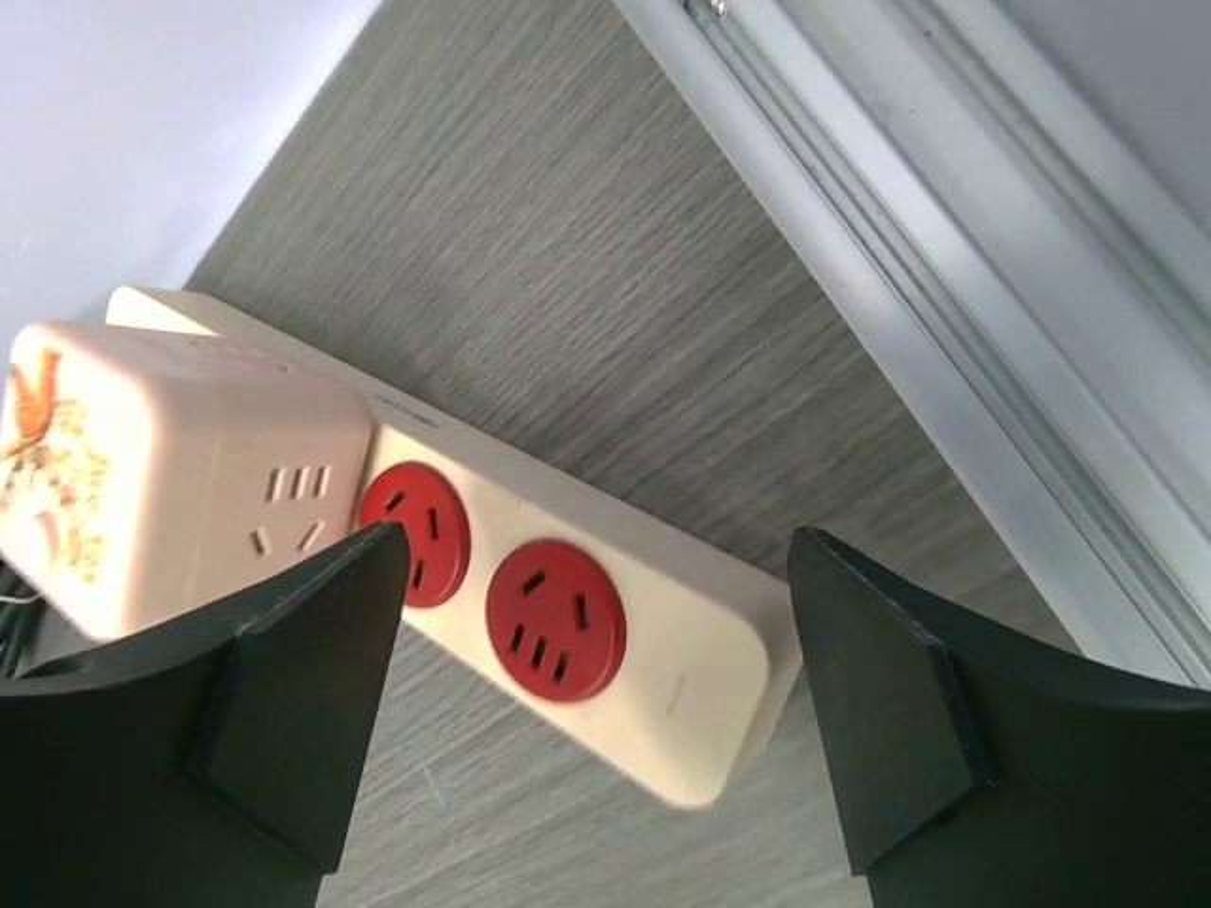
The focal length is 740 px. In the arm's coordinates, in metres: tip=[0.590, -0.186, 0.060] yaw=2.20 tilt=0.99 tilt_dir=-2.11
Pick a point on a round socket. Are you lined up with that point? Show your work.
Round socket: pixel (557, 619)
Going straight down, the gripper lands at: (632, 535)
Offset right in the image ≈ -0.014 m
Offset up in the image ≈ -0.019 m
Image right, in the arm's axes = (cos(yaw), sin(yaw)) = (cos(2.20), sin(2.20)) = (-0.589, 0.808)
Image up, in the arm's axes = (-sin(yaw), cos(yaw)) = (-0.808, -0.589)
Move = offset right * image right + offset up * image up = -0.014 * (-0.589, 0.808) + (-0.019) * (-0.808, -0.589) = (0.024, 0.000) m
New position = tip + move = (0.590, -0.186) + (0.024, 0.000) = (0.614, -0.186) m
Distance to move = sqrt(0.024^2 + 0.000^2) = 0.024 m
Lined up (within 0.02 m)? 0.024 >= 0.02, so no
